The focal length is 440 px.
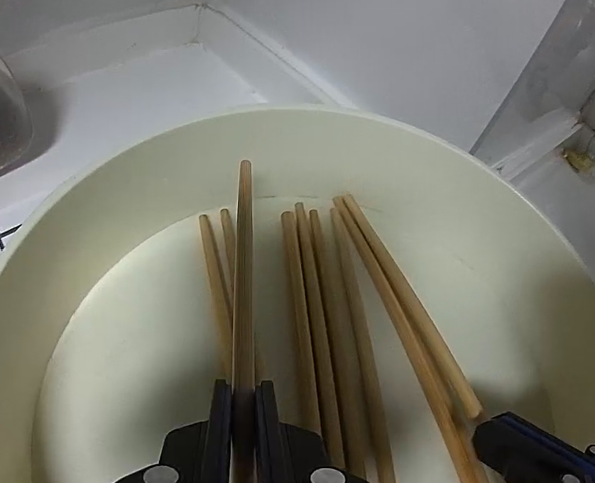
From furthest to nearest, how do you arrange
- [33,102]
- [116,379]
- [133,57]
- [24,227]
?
[133,57] > [33,102] > [116,379] > [24,227]

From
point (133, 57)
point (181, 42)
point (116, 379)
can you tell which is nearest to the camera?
point (116, 379)

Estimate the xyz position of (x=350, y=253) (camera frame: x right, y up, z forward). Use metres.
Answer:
(0.028, -0.006, 0.228)

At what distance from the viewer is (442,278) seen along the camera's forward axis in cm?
23.8

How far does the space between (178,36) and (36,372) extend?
30.7 centimetres

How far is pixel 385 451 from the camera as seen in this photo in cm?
17.2

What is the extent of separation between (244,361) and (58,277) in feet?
0.280

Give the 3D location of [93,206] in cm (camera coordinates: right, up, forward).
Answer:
(-8.0, 1.5, 15.9)

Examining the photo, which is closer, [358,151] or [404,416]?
[404,416]

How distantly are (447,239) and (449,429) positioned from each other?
4.32 inches

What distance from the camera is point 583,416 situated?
18.6cm

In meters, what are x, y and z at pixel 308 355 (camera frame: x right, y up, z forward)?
(0.005, -0.050, 0.188)

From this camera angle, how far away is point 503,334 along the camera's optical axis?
0.229 m

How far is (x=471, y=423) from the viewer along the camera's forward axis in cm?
18.2

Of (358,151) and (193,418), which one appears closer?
(193,418)

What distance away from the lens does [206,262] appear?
0.204m

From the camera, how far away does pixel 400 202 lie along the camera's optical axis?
243mm

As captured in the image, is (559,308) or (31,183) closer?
(559,308)

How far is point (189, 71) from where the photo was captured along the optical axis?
33.4 centimetres

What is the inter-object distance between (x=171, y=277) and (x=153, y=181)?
46 millimetres

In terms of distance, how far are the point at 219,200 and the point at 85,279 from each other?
0.079 metres

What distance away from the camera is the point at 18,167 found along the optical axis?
9.43 inches

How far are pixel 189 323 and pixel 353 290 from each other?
0.082 metres
